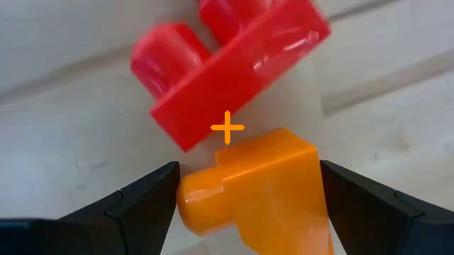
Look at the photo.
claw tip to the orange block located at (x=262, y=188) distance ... 23 mm
